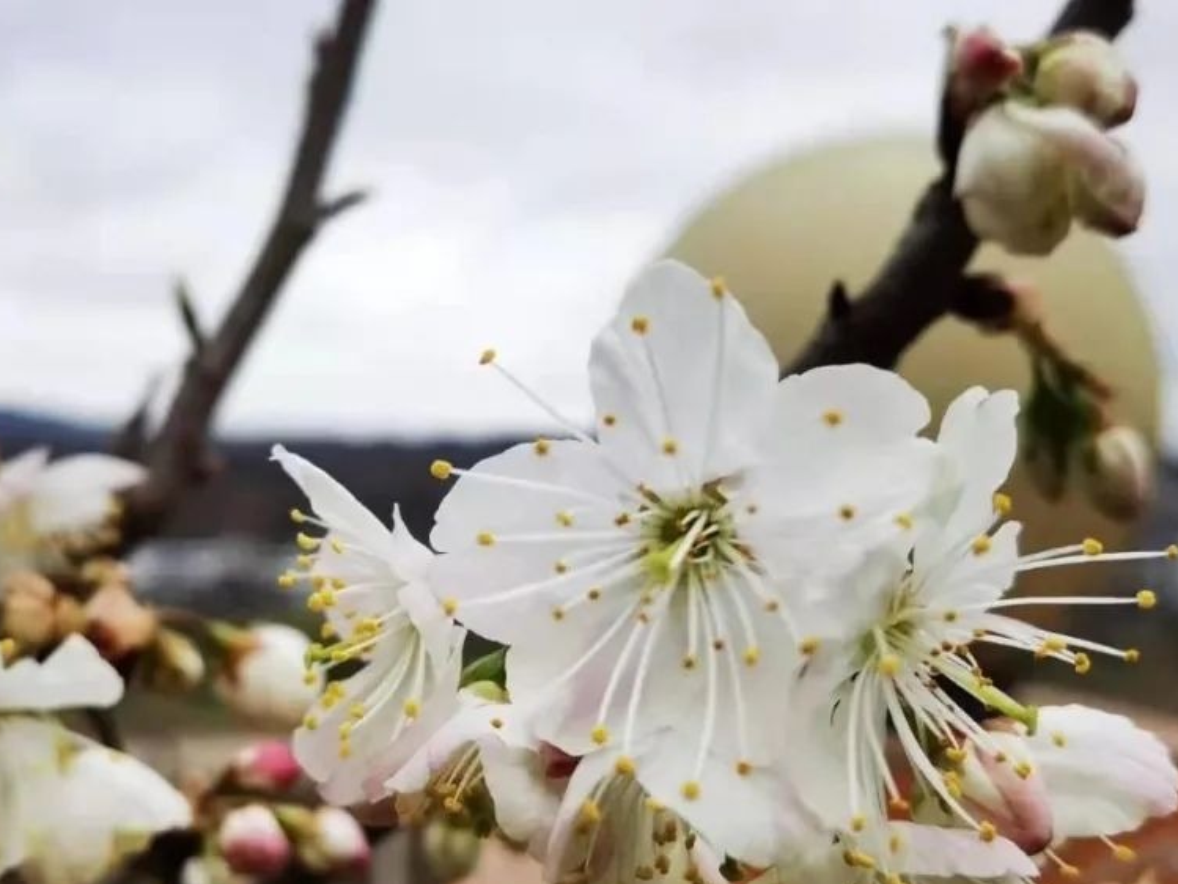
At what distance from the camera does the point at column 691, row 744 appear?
10.2 centimeters or so.

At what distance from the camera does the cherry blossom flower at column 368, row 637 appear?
11.4 centimeters or so.

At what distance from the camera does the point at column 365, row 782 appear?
11.2 centimeters or so.

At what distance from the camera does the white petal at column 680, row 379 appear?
10.5 centimeters or so.

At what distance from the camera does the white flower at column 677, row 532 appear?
10.9 centimeters or so.

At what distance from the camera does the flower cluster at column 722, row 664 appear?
10.3 centimeters or so.

